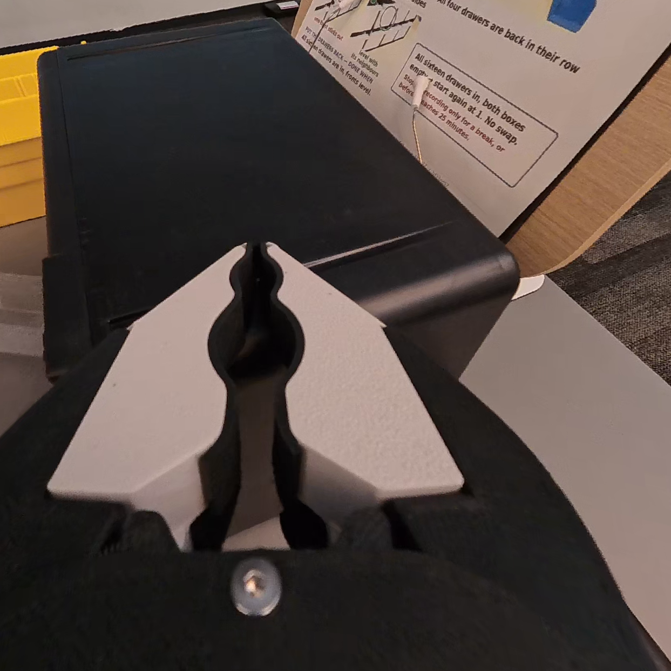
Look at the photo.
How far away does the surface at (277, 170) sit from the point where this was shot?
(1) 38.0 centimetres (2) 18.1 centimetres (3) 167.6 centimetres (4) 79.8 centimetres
2
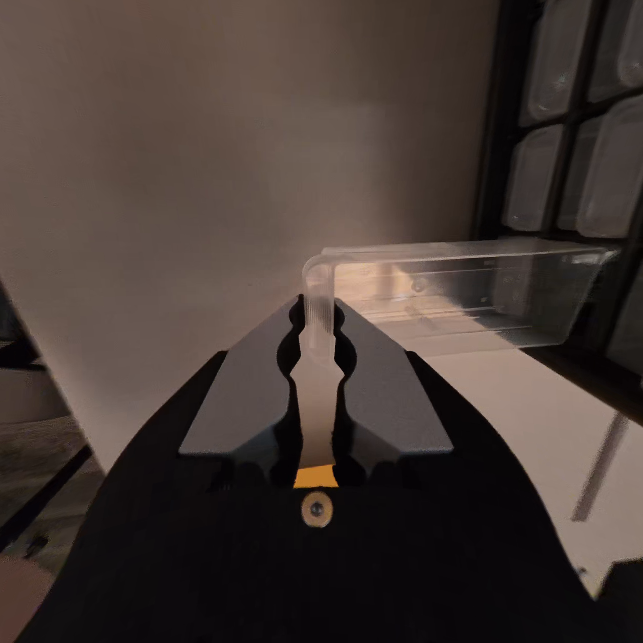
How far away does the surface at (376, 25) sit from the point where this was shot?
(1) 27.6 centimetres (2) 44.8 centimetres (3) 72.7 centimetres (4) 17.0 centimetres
4
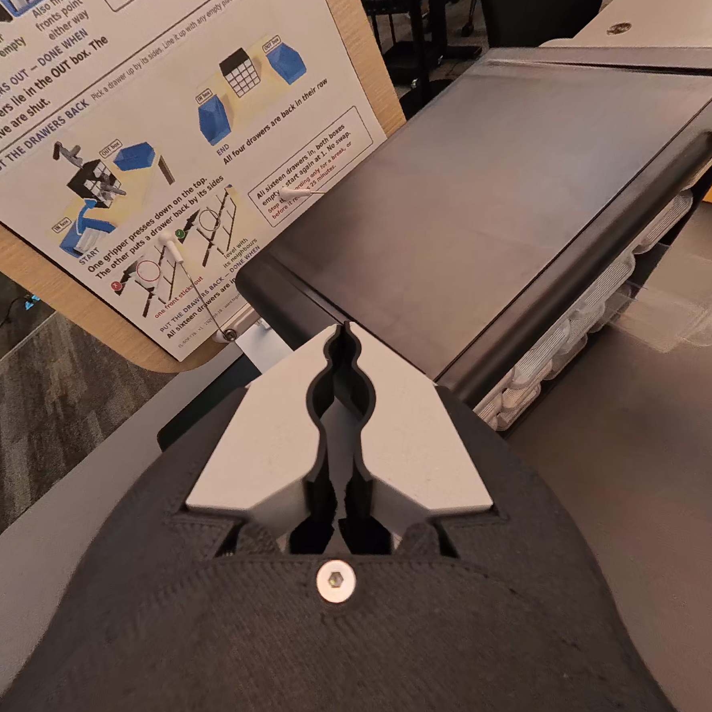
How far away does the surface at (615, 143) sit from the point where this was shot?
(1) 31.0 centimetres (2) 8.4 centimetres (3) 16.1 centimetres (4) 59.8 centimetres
3
